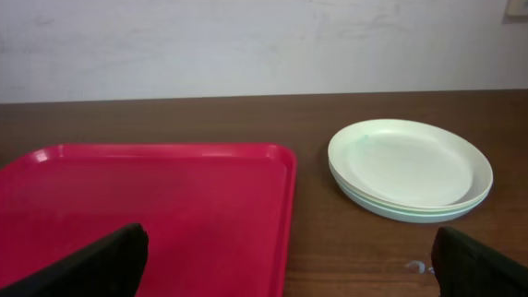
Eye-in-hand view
<question>Forward distance along the gripper's pointing direction, fingertips to the red tray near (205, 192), in centimetres? Tell me briefly.</question>
<answer>23.3 cm more.</answer>
<question>By how much, and which way, is the red tray off to the side of the gripper, in centimetres? Answer in a sentence.</question>
<answer>That's 10.4 cm left.</answer>
